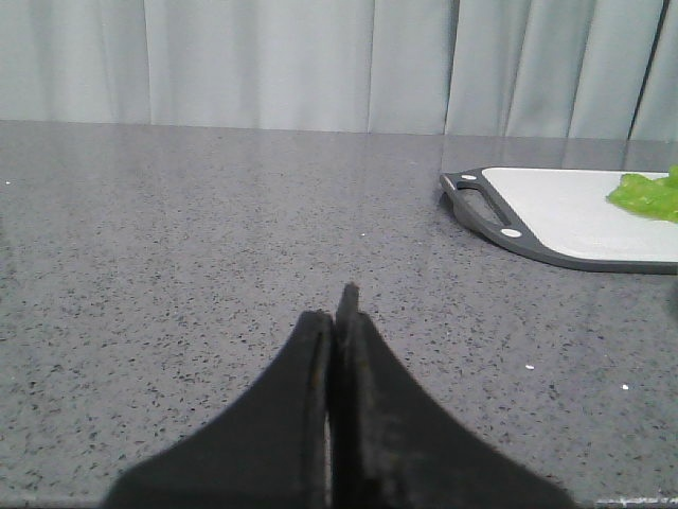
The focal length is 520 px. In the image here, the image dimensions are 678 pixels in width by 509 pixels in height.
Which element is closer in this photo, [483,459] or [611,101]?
[483,459]

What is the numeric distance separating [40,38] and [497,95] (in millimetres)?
637

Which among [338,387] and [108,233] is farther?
[108,233]

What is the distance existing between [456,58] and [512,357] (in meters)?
0.55

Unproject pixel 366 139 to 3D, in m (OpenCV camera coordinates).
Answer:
(0.037, -0.129, 0.735)

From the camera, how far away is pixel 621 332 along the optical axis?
294 mm

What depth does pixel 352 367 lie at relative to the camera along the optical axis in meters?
0.10

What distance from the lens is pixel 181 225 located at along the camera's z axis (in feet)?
1.37

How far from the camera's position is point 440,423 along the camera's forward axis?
7.5cm

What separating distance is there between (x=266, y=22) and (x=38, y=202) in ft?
1.30

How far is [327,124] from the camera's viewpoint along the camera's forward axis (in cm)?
76.4

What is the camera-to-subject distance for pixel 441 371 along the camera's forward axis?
255 millimetres

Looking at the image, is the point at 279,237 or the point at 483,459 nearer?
the point at 483,459

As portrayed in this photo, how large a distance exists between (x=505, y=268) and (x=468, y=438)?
309 millimetres

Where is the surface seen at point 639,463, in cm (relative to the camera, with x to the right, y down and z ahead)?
(11.8, 9.2, 20.6)

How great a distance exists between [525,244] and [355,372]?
0.32 m

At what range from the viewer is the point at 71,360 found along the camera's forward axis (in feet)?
0.83

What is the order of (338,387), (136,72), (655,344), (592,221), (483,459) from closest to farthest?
(483,459)
(338,387)
(655,344)
(592,221)
(136,72)

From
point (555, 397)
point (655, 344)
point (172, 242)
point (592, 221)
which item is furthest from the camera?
point (592, 221)

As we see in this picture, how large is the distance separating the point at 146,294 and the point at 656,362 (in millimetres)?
284

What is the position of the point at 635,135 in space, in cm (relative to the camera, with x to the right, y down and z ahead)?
(44.2, -14.3, 78.5)

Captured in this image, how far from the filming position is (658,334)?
29.3 cm

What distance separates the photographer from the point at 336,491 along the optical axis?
0.293ft
